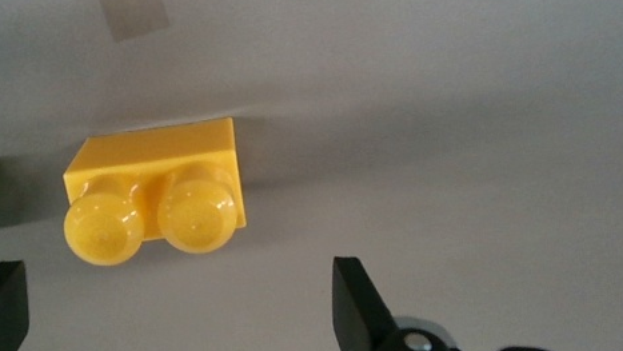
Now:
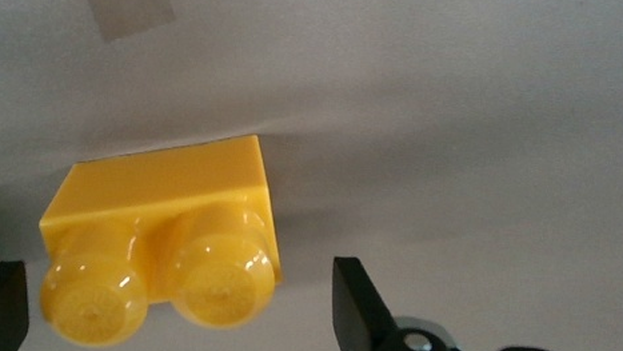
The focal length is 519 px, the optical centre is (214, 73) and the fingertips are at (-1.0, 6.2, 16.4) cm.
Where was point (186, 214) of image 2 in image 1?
[174, 170]
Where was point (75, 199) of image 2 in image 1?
[89, 160]
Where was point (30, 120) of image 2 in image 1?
[54, 102]
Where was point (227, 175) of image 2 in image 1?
[206, 143]
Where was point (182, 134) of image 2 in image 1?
[173, 115]
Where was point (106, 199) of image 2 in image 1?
[113, 160]
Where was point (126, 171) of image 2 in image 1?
[128, 142]
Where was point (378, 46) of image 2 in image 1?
[327, 49]
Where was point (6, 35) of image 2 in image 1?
[38, 35]
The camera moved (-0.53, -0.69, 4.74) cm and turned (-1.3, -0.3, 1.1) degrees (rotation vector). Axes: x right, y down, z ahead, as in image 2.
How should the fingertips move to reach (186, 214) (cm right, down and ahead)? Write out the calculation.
Same point in image 1: (174, 170)
Lens distortion: small
Without the rotation = (174, 170) rotated by (1.3, 0.3, -1.1) degrees = (179, 159)
Parallax in y = 159 - 214 = -55 px
Pixels from centre = 159 - 73 = 86 px
Depth = (focal length · move down - pixels from centre · move ahead) / parallax = (519 · (-0.69) - 86 · 4.74) / (-55) = (-358.11 - 407.64) / (-55) = -765.75 / (-55) = 13.9 cm
Right of the camera = (x - centre x) · depth / focal length = (186 - 214) · 13.9 / 519 = -0.7 cm
Down from the camera = (y - centre y) · depth / focal length = (214 - 73) · 13.9 / 519 = 3.8 cm
Offset = (right, down, depth) - fingertips = (-0.7, 3.8, 13.9) - (-1.0, 6.2, 16.4) = (0.3, -2.4, -2.5) cm
If I closed now, would that point be between the fingertips? no
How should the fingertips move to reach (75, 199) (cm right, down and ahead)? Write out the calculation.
Same point in image 1: (89, 160)
Lens distortion: small
Without the rotation = (89, 160) rotated by (1.3, 0.3, -1.1) degrees = (94, 150)
Parallax in y = 150 - 199 = -49 px
Pixels from centre = 150 - 73 = 77 px
Depth = (focal length · move down - pixels from centre · move ahead) / parallax = (519 · (-0.69) - 77 · 4.74) / (-49) = (-358.11 - 364.98) / (-49) = -723.09 / (-49) = 14.8 cm
Right of the camera = (x - centre x) · depth / focal length = (75 - 214) · 14.8 / 519 = -4.0 cm
Down from the camera = (y - centre y) · depth / focal length = (199 - 73) · 14.8 / 519 = 3.6 cm
Offset = (right, down, depth) - fingertips = (-4.0, 3.6, 14.8) - (-1.0, 6.2, 16.4) = (-3.0, -2.6, -1.6) cm
If I closed now, would that point be between the fingertips? no
